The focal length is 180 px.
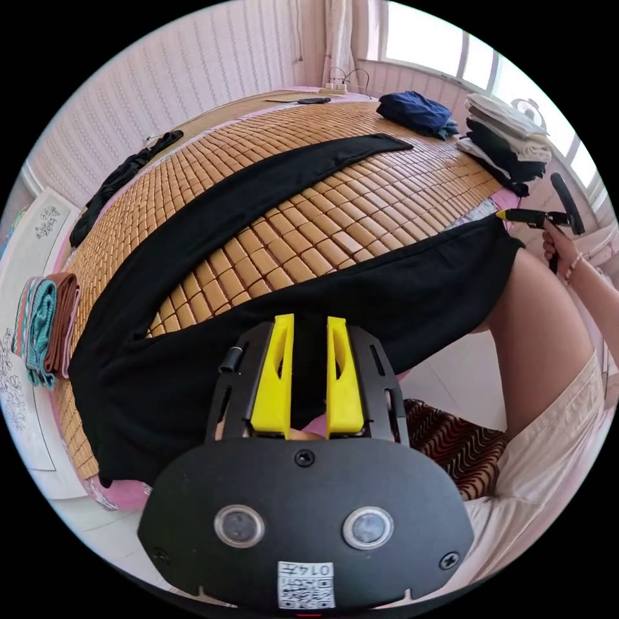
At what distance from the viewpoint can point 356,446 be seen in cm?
4.9

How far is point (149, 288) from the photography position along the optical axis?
0.23 m

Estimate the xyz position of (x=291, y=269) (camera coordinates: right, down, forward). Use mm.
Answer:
(-25, -60, 230)

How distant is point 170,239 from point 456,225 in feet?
1.75

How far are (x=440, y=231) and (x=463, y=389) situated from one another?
869 millimetres

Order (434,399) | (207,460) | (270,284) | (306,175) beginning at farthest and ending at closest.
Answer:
1. (434,399)
2. (306,175)
3. (270,284)
4. (207,460)

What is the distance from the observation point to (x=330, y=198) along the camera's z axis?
0.27 m

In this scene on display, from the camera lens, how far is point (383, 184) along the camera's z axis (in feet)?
0.93

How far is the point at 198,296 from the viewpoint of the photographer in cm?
22.6

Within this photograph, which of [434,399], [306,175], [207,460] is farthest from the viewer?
[434,399]

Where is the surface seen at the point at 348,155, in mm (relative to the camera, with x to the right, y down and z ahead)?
(83, -355, 305)

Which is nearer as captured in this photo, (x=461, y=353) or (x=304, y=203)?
(x=304, y=203)

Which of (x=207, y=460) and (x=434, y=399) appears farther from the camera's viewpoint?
(x=434, y=399)

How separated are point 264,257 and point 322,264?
3.16 inches

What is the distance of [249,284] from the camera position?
0.23 meters

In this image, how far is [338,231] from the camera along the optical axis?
0.25 m

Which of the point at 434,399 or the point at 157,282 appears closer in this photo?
the point at 157,282

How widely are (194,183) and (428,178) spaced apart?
1.861ft

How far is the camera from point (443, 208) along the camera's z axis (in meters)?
0.26

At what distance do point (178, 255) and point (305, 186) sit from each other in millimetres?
252

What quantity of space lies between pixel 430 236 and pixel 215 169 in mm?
518

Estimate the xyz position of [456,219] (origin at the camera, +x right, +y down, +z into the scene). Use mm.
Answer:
(286, -188, 257)

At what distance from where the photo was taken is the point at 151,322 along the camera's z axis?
8.46 inches
